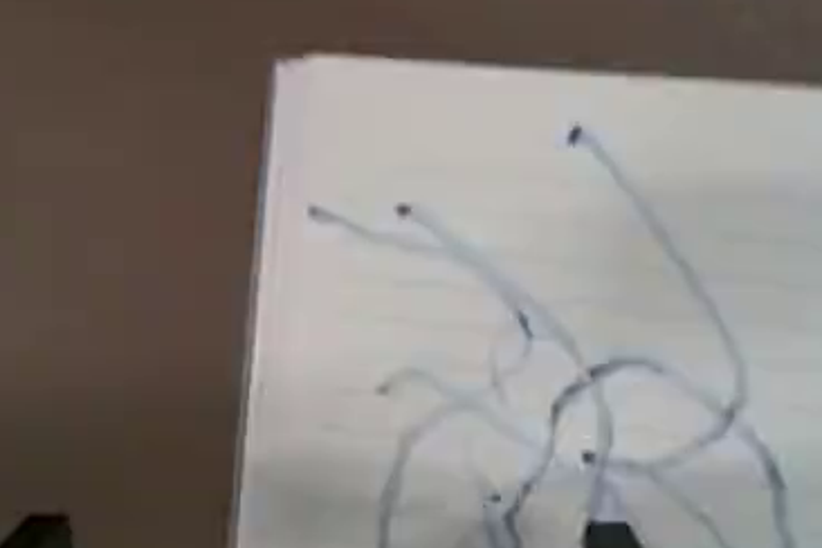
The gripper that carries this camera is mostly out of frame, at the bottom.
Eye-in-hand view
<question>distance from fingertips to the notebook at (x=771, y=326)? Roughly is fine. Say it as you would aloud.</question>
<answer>Ninety-four millimetres.</answer>
